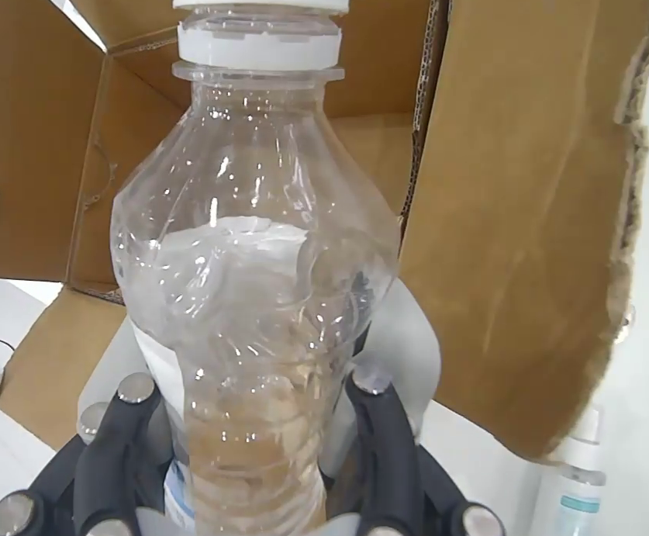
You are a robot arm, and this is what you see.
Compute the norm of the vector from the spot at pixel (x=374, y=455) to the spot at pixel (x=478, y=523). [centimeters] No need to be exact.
2 centimeters

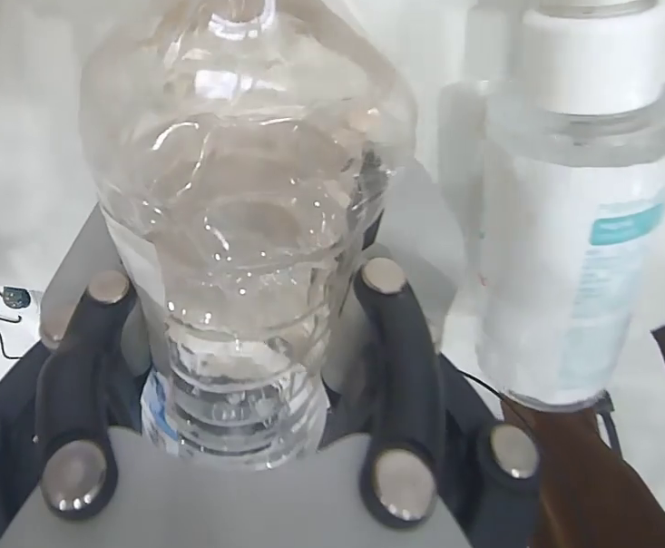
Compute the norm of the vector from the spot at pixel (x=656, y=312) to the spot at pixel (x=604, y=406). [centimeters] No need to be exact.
120 centimeters

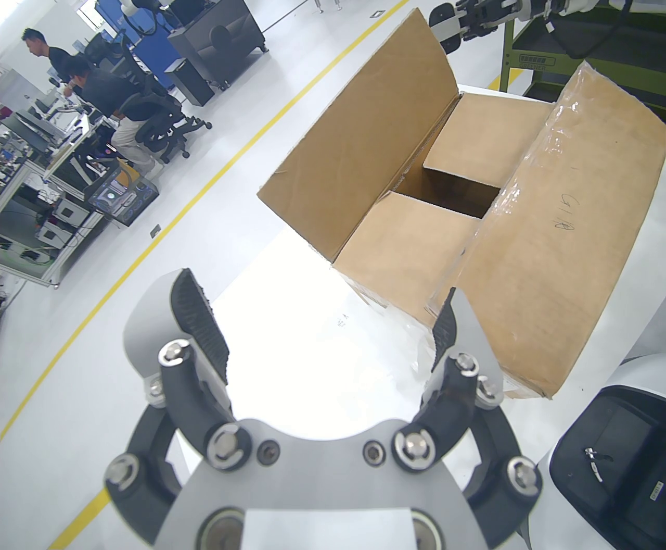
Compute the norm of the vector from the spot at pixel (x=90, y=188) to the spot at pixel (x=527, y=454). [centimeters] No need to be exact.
328 centimeters

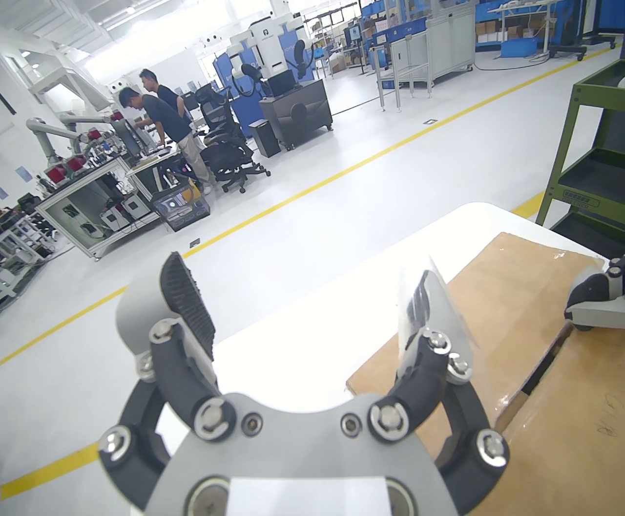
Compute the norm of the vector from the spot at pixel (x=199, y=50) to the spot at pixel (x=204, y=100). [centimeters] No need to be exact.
295 centimeters

